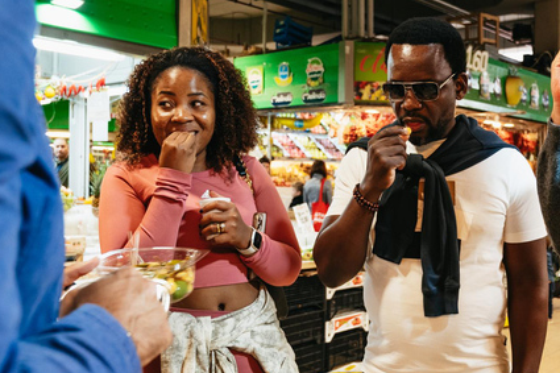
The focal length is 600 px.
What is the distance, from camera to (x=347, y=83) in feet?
27.1

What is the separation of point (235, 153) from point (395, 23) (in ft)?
39.3

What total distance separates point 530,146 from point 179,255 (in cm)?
1199

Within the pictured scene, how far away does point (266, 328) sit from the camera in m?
1.95

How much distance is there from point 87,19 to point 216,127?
328cm

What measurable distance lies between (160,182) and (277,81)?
747 centimetres

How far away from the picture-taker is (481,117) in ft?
34.8

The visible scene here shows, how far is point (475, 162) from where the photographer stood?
1836 millimetres

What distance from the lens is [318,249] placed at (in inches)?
77.8

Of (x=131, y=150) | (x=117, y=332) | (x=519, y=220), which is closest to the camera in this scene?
(x=117, y=332)

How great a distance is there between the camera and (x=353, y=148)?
208 centimetres

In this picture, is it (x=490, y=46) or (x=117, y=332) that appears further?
(x=490, y=46)

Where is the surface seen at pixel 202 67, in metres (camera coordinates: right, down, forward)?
(-0.27, -0.42, 2.16)

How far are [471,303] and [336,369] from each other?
3.70 meters

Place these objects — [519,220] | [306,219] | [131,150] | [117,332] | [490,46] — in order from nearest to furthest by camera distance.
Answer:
[117,332] < [519,220] < [131,150] < [306,219] < [490,46]

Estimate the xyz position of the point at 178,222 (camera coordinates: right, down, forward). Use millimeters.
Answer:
(-298, 107, 1862)

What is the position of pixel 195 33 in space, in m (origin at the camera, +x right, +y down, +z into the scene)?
(-0.78, -1.45, 5.81)

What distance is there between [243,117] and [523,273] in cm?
115

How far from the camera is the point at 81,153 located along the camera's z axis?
6.11m

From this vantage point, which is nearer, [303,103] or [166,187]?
[166,187]

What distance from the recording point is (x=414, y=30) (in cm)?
195

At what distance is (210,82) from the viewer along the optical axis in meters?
2.16
